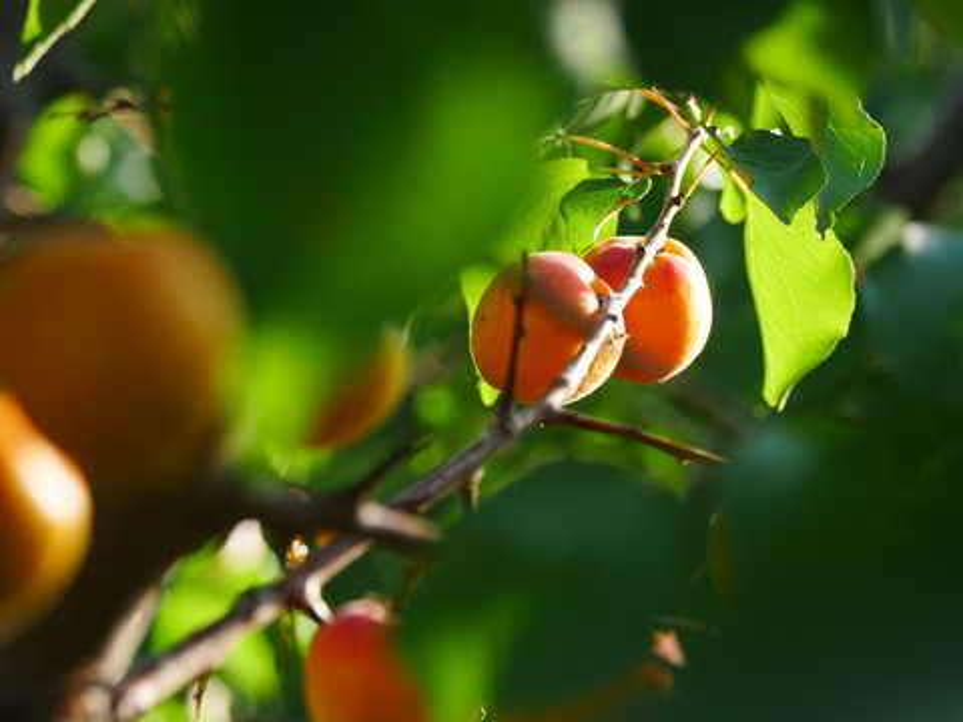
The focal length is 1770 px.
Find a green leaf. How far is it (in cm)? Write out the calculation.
Pixel: (795, 295)
Opposite edges: (785, 402), (797, 215)
Span in the image = sqrt((797 - 785)^2 + (402 - 215)^2) = 187 px
Actual span: about 6.3 cm
Depth = focal length * actual span / span in the image = 1770 * 6.3 / 187 = 59.6 cm
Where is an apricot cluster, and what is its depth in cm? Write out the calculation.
Pixel: (578, 311)
Opposite edges: (472, 337), (711, 297)
Span in the image = sqrt((711 - 472)^2 + (337 - 297)^2) = 242 px
Actual span: about 7.2 cm
Depth = focal length * actual span / span in the image = 1770 * 7.2 / 242 = 52.7 cm
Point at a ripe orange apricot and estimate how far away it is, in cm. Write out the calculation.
Pixel: (542, 325)
Opposite edges: (496, 388), (586, 265)
Span in the image = sqrt((586 - 496)^2 + (388 - 265)^2) = 152 px
Actual span: about 4.5 cm
Depth = focal length * actual span / span in the image = 1770 * 4.5 / 152 = 52.4 cm
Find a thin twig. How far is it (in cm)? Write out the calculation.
Pixel: (632, 436)
Opposite edges: (548, 414), (725, 462)
Span in the image = sqrt((725 - 548)^2 + (462 - 414)^2) = 183 px
Actual span: about 5.1 cm
Depth = focal length * actual span / span in the image = 1770 * 5.1 / 183 = 49.3 cm
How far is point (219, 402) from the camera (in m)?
0.347
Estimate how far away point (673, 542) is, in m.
0.380
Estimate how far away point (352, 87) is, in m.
0.327
